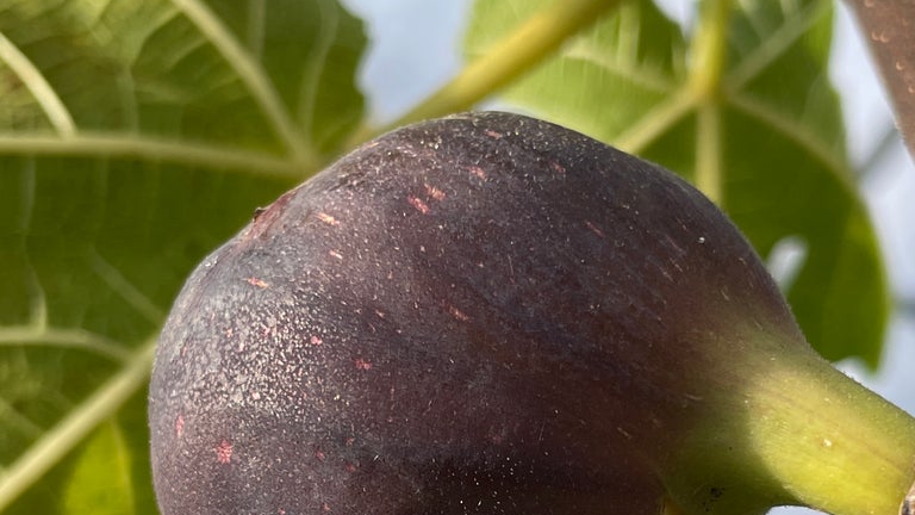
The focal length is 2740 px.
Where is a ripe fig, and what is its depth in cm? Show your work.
Position in the image: (489, 411)
Opposite edges: (151, 439), (902, 411)
Size in pixels = sqrt((902 - 151)**2 + (439 - 411)**2) = 752 px
True size ~ 6.2 cm
Distance from the camera = focal length * true size / size in pixels = 2740 * 6.2 / 752 = 22.6 cm
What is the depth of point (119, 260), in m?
0.304
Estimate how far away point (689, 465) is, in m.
0.224
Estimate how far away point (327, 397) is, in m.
0.224
